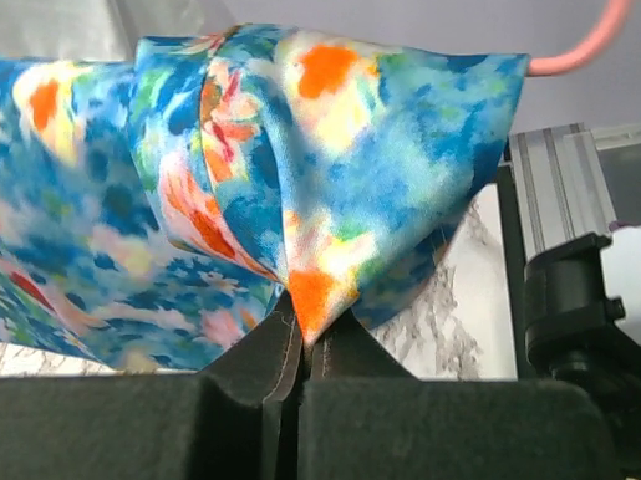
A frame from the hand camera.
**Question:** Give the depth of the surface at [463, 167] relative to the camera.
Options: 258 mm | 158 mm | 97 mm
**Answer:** 97 mm

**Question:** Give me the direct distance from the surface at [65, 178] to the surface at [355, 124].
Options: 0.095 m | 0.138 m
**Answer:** 0.095 m

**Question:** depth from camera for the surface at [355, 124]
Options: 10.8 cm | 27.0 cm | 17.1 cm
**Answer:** 10.8 cm

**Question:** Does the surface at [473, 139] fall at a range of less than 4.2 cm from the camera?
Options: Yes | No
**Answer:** No

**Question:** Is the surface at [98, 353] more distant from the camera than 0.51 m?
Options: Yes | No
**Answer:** No

